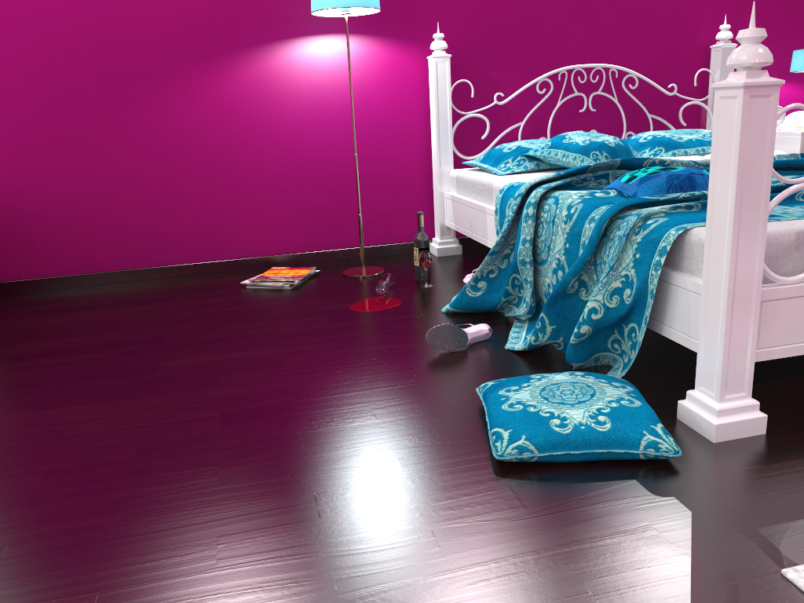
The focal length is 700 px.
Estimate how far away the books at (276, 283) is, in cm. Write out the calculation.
Endpoints: (242, 283), (300, 284)
True size ≈ 27.3 cm
Size in pixels = √((300 − 242)² + (284 − 283)²) = 58 px
Distance from the camera = focal length × true size ÷ size in pixels = 700 × 27.3 ÷ 58 = 329.5 cm
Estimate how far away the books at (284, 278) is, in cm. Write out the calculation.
Endpoints: (241, 283), (319, 271)
True size ≈ 37.3 cm
Size in pixels = √((319 − 241)² + (283 − 271)²) = 79 px
Distance from the camera = focal length × true size ÷ size in pixels = 700 × 37.3 ÷ 79 = 330.5 cm
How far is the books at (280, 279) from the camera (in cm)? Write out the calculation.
Endpoints: (240, 283), (318, 270)
True size ≈ 37.5 cm
Size in pixels = √((318 − 240)² + (283 − 270)²) = 79 px
Distance from the camera = focal length × true size ÷ size in pixels = 700 × 37.5 ÷ 79 = 332.3 cm
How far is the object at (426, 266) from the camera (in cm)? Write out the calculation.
Endpoints: (425, 249), (426, 288)
True size ≈ 16.6 cm
Size in pixels = √((426 − 425)² + (288 − 249)²) = 39 px
Distance from the camera = focal length × true size ÷ size in pixels = 700 × 16.6 ÷ 39 = 297.9 cm
